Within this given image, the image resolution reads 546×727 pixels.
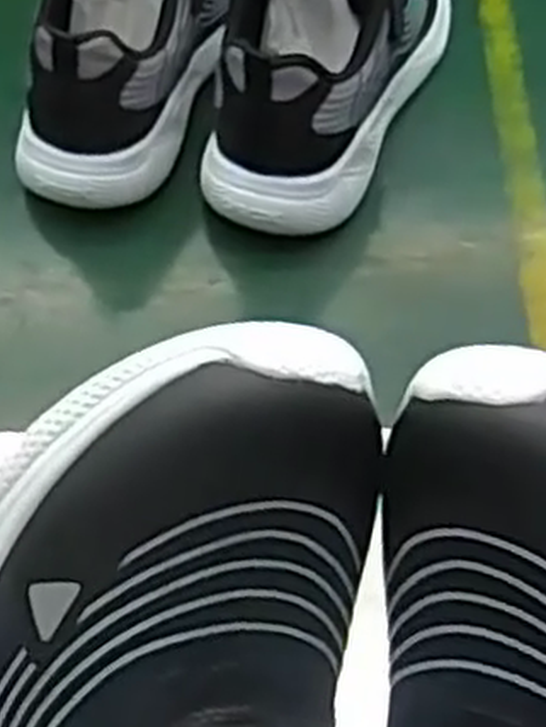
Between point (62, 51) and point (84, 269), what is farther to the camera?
point (84, 269)

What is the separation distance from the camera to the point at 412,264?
0.547 m

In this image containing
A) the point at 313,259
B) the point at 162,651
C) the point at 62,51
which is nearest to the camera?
the point at 162,651

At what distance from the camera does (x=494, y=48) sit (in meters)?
0.619

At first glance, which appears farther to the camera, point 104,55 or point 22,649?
point 104,55

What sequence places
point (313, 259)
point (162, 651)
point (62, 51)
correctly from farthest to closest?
point (313, 259), point (62, 51), point (162, 651)

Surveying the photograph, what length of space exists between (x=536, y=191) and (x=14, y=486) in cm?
39.0

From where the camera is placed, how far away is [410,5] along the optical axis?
0.582m

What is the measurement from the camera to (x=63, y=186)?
0.533 m

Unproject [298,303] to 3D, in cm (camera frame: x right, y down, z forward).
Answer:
(1.2, -2.9, 54.2)

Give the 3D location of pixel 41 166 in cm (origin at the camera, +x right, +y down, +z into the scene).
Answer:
(-11.2, -9.6, 53.7)

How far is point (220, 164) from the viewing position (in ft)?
1.754

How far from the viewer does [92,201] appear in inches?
21.10

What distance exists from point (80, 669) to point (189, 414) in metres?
0.057

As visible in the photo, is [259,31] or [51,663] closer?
[51,663]

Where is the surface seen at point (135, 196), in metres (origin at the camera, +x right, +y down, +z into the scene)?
(-0.067, -0.081, 0.544)

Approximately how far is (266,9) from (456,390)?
14.35 inches

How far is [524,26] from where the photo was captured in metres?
0.637

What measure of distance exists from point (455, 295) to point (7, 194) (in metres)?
0.228

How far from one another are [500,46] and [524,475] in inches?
17.68

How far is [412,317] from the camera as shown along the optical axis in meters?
0.533

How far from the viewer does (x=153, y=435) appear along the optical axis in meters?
0.228

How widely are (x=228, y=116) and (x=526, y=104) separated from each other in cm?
17.8
